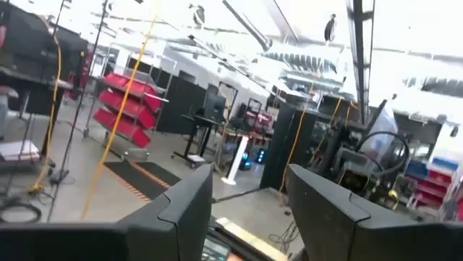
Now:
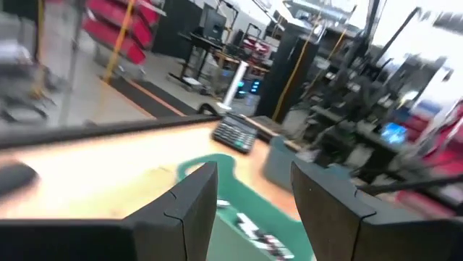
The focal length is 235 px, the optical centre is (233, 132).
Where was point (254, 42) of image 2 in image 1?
[256, 113]
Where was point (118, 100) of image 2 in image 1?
[118, 187]
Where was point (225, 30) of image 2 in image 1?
[225, 108]
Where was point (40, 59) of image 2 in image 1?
[46, 153]
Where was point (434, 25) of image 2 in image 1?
[422, 89]
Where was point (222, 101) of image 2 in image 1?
[227, 175]
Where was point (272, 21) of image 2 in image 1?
[271, 94]
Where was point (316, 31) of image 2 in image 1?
[314, 99]
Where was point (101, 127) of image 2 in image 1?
out of view
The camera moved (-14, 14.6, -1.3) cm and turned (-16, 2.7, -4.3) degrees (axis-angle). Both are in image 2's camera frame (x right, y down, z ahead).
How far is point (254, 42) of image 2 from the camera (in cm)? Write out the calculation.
Match in image 1: (256, 113)
Lens distortion: small
Without the rotation = (256, 113) rotated by (16, -2.7, 4.3) degrees = (250, 45)
Shift in x = 250 - 254 = -4 px, too small to triangulate
Depth ≈ 524.8 cm
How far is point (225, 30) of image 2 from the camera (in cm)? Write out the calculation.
Match in image 1: (225, 108)
Lens distortion: small
Without the rotation = (225, 108) rotated by (16, -2.7, 4.3) degrees = (217, 37)
Shift in x = 217 - 225 = -8 px, too small to triangulate
Depth ≈ 437.7 cm
